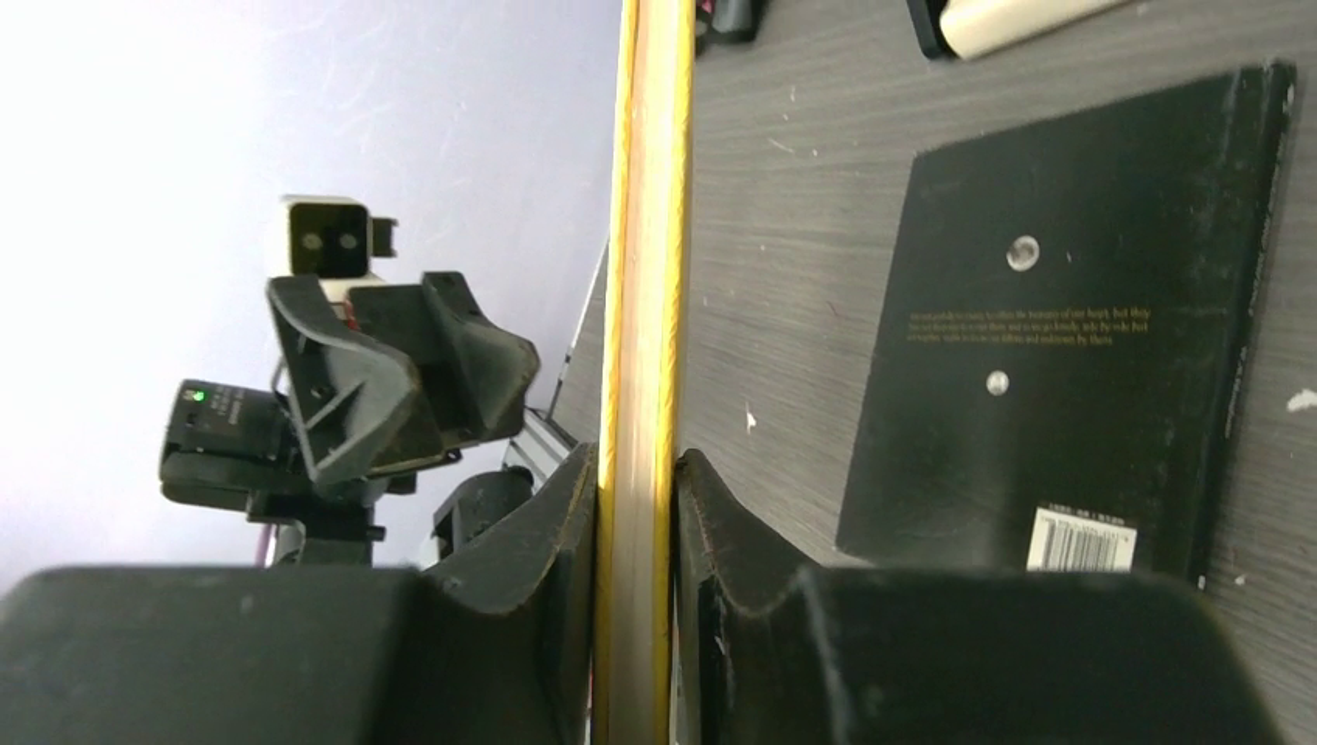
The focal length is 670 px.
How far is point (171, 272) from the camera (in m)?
0.617
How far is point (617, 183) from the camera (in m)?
0.124
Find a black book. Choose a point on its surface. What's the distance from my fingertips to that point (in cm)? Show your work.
Where the fingertips would meet: pixel (636, 462), depth ≈ 14.9 cm
Black book: pixel (1049, 418), depth ≈ 26.7 cm
Forward = object depth - fingertip depth = 26.7 - 14.9 = 11.8 cm
Right of the fingertips ≈ 16.3 cm
Down from the fingertips ≈ -0.3 cm
Total distance = √(forward² + right² + down²) = √(11.8² + 16.3² + (-0.3)²) = 20.1 cm
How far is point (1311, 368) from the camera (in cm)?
21.8
